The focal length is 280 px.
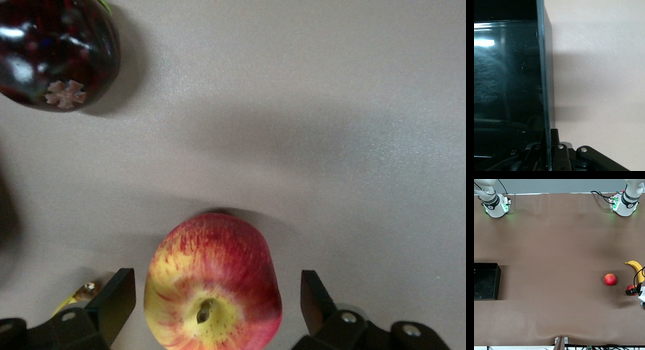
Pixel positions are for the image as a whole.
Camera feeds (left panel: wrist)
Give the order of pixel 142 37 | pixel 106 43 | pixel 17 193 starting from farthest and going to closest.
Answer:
1. pixel 17 193
2. pixel 142 37
3. pixel 106 43

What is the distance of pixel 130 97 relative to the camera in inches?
6.58

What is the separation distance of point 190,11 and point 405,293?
9.10 inches

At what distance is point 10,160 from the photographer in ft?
0.58

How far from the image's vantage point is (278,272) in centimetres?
19.5

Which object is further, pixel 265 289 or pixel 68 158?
pixel 68 158

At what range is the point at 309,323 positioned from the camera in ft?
0.44

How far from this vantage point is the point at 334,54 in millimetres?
161

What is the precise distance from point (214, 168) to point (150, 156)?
1.60 inches

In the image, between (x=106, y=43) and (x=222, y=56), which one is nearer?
(x=106, y=43)

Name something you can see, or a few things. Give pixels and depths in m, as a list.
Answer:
- dark round fruit [57, 52]: 0.116 m
- apple [214, 286]: 0.124 m

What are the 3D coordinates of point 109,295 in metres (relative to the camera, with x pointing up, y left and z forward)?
(-0.051, 0.055, 0.121)

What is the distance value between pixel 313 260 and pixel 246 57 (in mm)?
137

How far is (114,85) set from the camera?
6.51 inches

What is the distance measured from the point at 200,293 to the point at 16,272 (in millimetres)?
155

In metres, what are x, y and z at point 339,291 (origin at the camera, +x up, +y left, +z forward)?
(-0.080, -0.074, 0.199)

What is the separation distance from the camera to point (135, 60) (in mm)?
162

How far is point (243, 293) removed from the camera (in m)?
0.12
